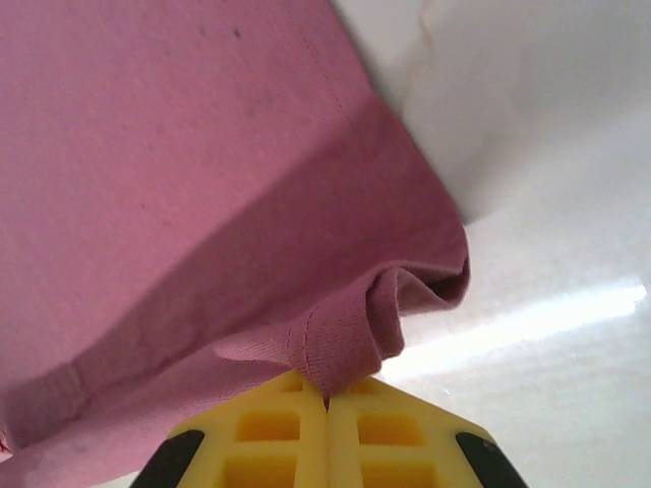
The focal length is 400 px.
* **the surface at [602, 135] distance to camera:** 11.3cm
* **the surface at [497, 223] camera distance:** 13.5cm
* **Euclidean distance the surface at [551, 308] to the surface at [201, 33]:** 17.1cm
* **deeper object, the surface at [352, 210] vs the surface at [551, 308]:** the surface at [352, 210]
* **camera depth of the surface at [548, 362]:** 14.4cm
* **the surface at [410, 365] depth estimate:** 17.4cm
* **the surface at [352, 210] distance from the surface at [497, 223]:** 5.4cm
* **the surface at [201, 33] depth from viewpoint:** 16.3cm
